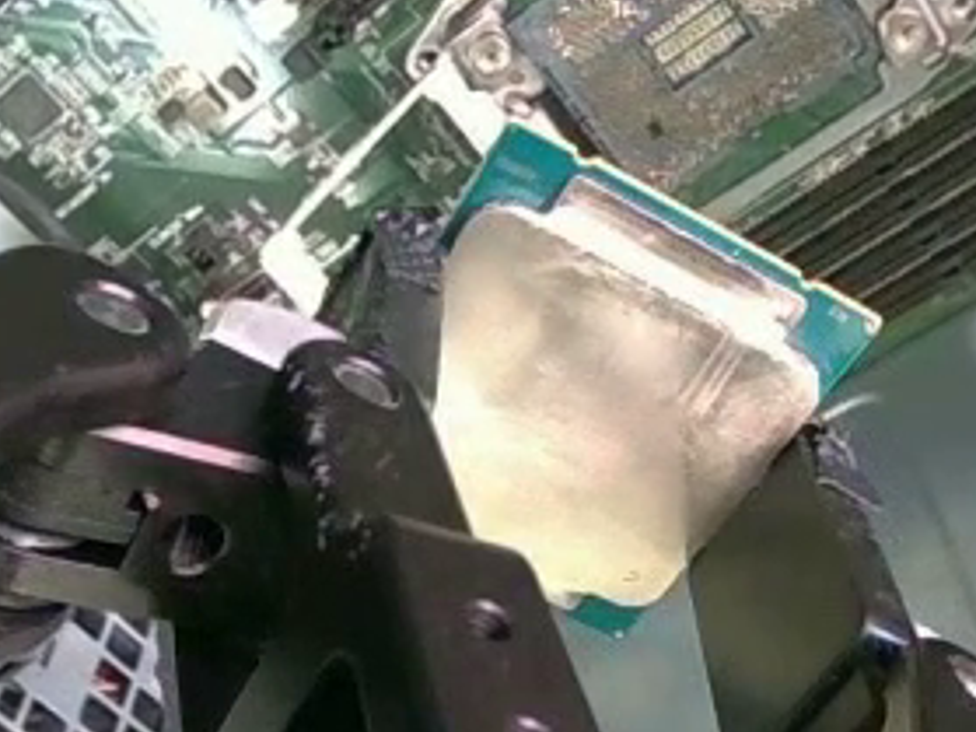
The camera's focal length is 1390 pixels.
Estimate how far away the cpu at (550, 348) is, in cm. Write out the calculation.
True size ≈ 4.1 cm
Endpoints: (439, 274), (753, 484)
Size in pixels = √((753 - 439)² + (484 - 274)²) = 378 px
Distance from the camera = focal length · true size / size in pixels = 1390 · 4.1 / 378 = 15.1 cm
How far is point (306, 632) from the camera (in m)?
0.095
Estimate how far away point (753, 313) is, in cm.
14.1
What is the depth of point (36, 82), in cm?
29.1
